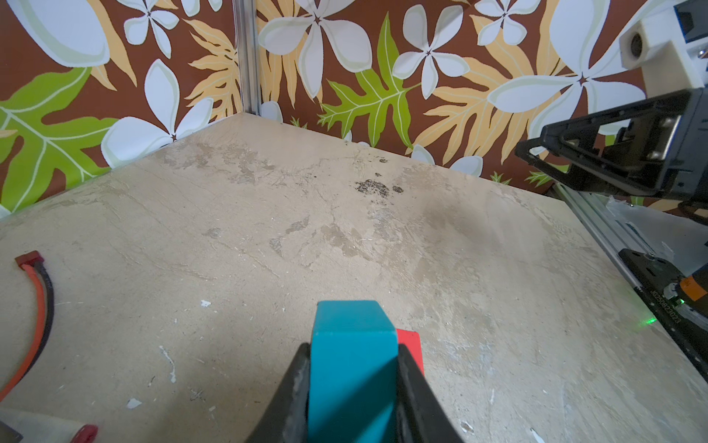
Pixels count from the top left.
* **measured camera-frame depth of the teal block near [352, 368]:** 73 millimeters
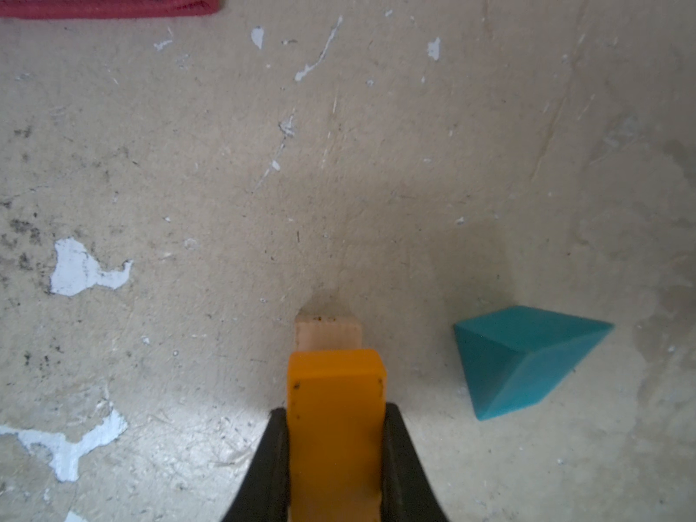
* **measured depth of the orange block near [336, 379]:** 86 millimeters
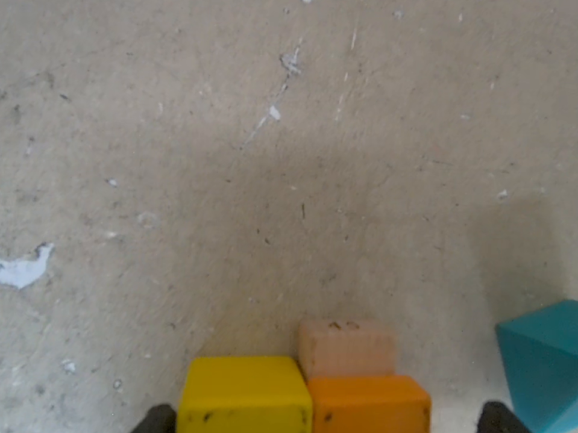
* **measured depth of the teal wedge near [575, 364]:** 98 millimeters
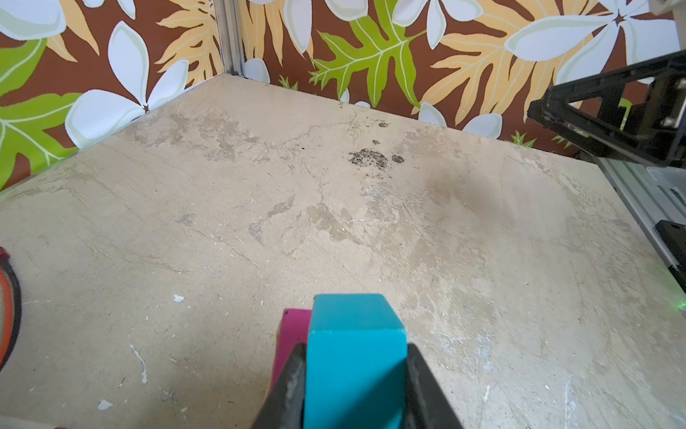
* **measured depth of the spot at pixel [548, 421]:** 204 millimeters
